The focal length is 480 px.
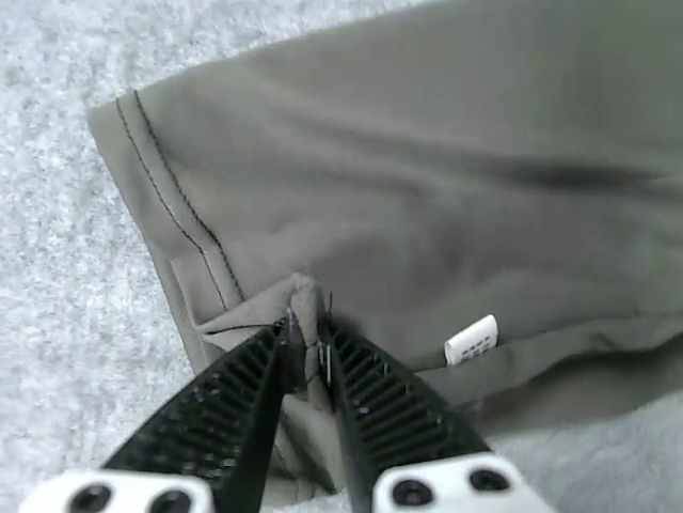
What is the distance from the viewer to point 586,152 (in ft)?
0.536

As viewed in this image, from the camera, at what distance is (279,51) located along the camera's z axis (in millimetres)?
163

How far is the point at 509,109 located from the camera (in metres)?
0.165

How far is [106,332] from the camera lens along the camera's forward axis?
17.5 cm

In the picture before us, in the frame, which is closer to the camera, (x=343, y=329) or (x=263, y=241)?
(x=343, y=329)

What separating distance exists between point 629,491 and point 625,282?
7.3 cm

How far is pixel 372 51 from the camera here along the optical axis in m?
0.164

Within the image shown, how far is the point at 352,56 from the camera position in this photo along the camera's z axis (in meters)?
0.164

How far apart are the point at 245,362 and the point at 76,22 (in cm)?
15.0

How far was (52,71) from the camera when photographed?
18.0 cm

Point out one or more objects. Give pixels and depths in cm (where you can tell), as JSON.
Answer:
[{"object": "olive shirt", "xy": [427, 161], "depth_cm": 16.3}, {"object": "small white tag", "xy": [472, 340]}]

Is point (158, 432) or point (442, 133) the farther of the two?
point (442, 133)

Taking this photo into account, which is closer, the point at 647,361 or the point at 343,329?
the point at 343,329

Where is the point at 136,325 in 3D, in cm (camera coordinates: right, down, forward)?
(-6.9, 2.7, 17.4)

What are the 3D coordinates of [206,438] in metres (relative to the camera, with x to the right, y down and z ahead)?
(-0.021, 0.033, 0.085)

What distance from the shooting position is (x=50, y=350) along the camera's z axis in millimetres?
176

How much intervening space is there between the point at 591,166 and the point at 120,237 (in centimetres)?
16.6

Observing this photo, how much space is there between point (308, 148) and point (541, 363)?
0.103m
